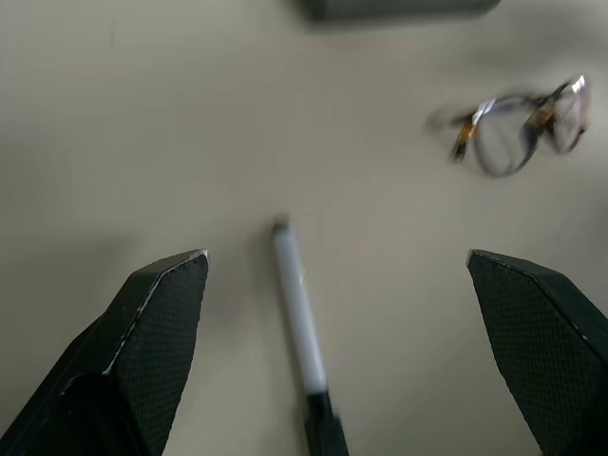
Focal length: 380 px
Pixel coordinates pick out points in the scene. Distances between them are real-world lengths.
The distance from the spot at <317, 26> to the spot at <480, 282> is 172 mm.
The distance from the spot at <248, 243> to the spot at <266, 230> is 10 mm.
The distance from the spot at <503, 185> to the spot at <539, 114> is 71 mm.
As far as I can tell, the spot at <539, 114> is 244 mm from the camera.
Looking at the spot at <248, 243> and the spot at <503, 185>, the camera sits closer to the spot at <248, 243>.
